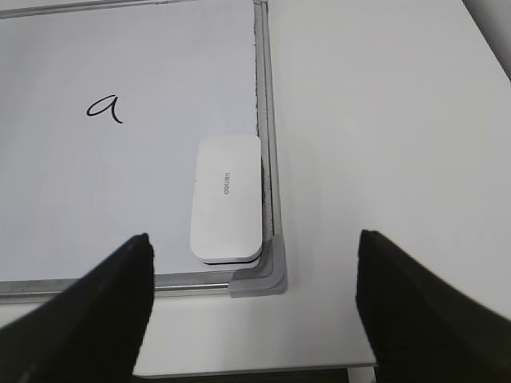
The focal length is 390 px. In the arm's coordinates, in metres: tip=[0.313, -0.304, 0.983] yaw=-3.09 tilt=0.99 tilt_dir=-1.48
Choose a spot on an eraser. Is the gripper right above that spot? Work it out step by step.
Eraser: pixel (227, 198)
Spot straight below the gripper: (267, 357)
Error right in the picture ≈ -0.030 m
Error up in the picture ≈ 0.129 m
Picture right, in the arm's axes = (cos(yaw), sin(yaw)) = (cos(-3.09), sin(-3.09)) = (-0.999, -0.052)
Picture up, in the arm's axes = (-sin(yaw), cos(yaw)) = (0.052, -0.999)
Move = error right × picture right + error up × picture up = -0.030 × (-0.999, -0.052) + 0.129 × (0.052, -0.999) = (0.037, -0.127) m
New position = tip + move = (0.313, -0.304) + (0.037, -0.127) = (0.350, -0.431) m
Length of the move = √(0.037² + (-0.127)²) = 0.132 m
Lined up (within 0.02 m)? 0.132 ≥ 0.02, so no
